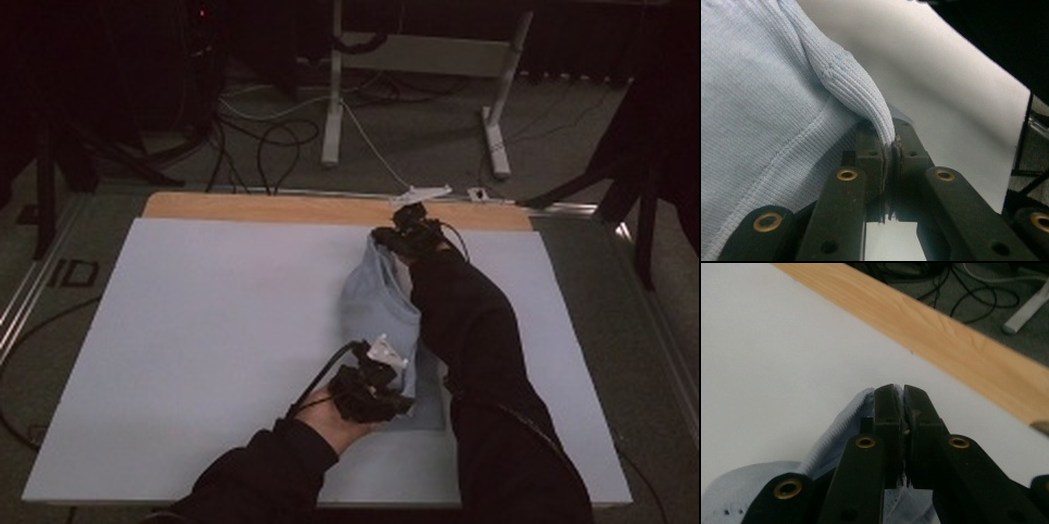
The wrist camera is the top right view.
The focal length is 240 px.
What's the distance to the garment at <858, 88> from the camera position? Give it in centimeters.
10.5 centimeters
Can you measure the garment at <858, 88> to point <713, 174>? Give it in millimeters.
80 millimeters
